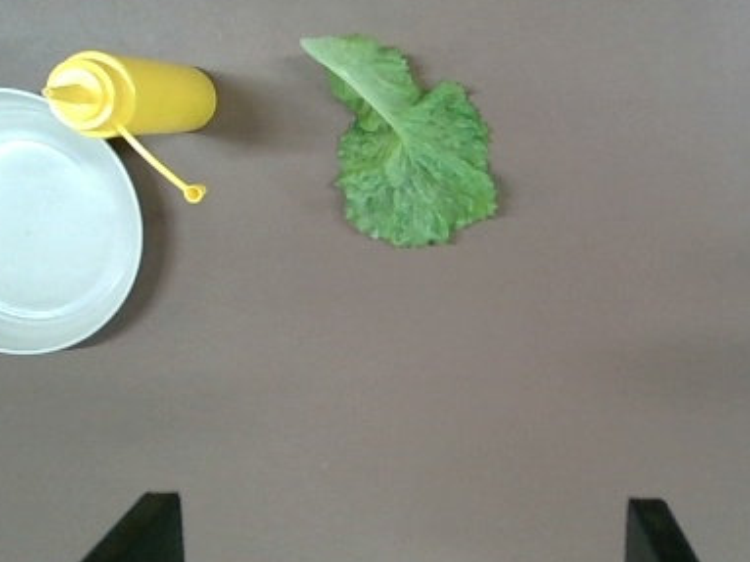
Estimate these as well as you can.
If horizontal pixel positions are counted from the image's left edge, is the yellow squeeze bottle at (106,94)'s value smaller or larger than the gripper's? smaller
Suppose the yellow squeeze bottle at (106,94) is pushed on its right side, camera view. Does it slide toward the green lettuce leaf at (414,179)? no
Sliding a ruler held flat across the picture from its top edge downward, which of the yellow squeeze bottle at (106,94) or the green lettuce leaf at (414,179) does the ruler reach first? the yellow squeeze bottle
